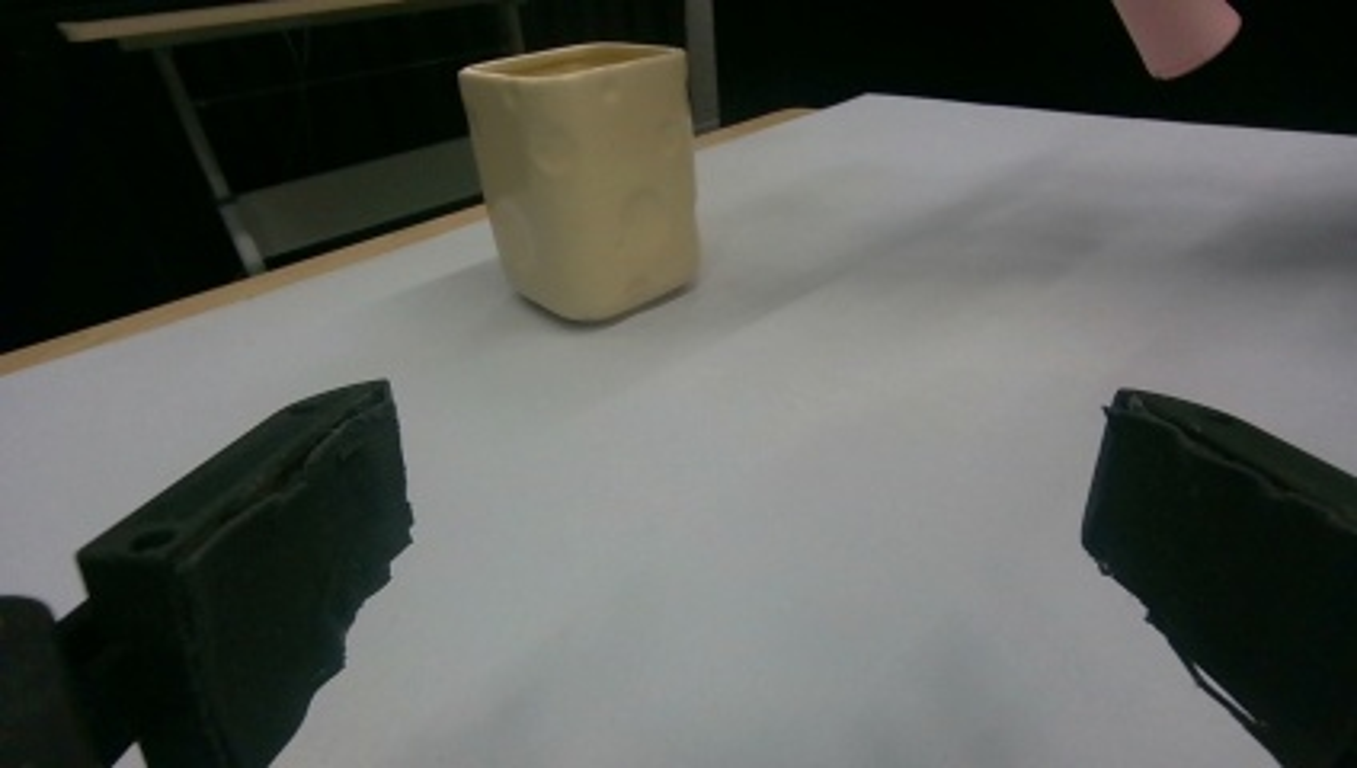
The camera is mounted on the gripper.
Question: How wide is the cream square cup @ x=584, y=177, so I know how far to open the claw (cm)? A rough figure will do.
Answer: 10 cm

Question: I need the length of the cream square cup @ x=584, y=177. (in cm) A rough figure will do.
Answer: 14 cm

Question: Could you estimate how far the cream square cup @ x=584, y=177 is from the camera (cm)? A rough figure will do.
Answer: 29 cm

